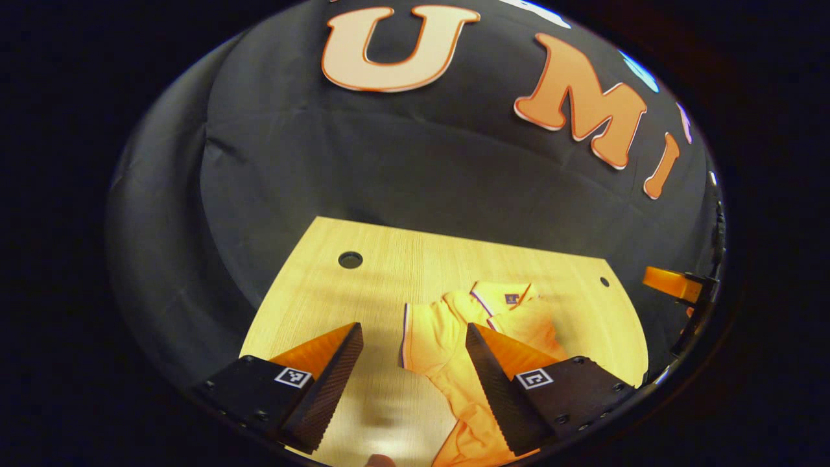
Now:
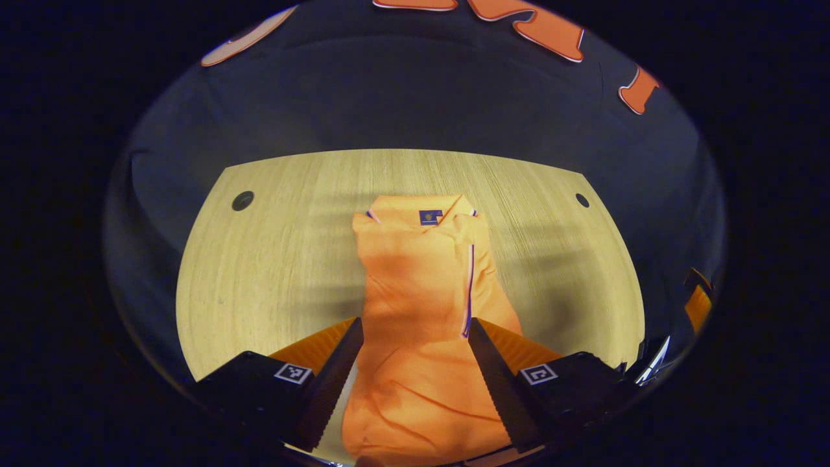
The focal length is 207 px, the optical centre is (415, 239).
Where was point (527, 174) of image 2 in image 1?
[567, 265]
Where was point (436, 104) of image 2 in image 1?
[519, 209]
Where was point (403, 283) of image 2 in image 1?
hidden
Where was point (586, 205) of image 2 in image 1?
[607, 285]
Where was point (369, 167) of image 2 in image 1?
[462, 254]
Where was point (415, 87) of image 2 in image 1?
[510, 195]
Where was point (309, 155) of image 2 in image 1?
[405, 230]
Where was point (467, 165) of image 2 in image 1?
[528, 259]
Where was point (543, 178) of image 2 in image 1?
[577, 267]
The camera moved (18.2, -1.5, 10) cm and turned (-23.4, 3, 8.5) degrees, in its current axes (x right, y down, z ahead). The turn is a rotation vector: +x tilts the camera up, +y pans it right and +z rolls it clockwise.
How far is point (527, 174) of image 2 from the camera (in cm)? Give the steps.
In image 1: (567, 265)
Lens distortion: too large to triangulate
Depth by eye ≈ 46.8 cm
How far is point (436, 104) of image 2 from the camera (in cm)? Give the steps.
In image 1: (519, 209)
Lens distortion: too large to triangulate
Depth by eye ≈ 33.3 cm
